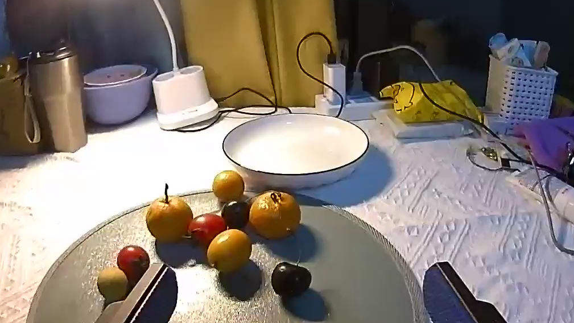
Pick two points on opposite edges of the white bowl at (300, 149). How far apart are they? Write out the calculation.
Real size ≈ 16.9 cm
Edge pixels: (226, 155), (368, 147)
Size in the image = √((368 − 226)² + (155 − 147)²) = 142 px
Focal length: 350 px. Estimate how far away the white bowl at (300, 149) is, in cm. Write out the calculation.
Distance = focal length × real size / size in the image = 350 × 16.9 / 142 = 41.7 cm
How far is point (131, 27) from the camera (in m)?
0.57
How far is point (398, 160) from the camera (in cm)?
43.7
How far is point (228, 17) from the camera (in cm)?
52.4
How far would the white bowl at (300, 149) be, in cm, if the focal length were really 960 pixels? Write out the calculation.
Distance = focal length × real size / size in the image = 960 × 16.9 / 142 = 114.3 cm
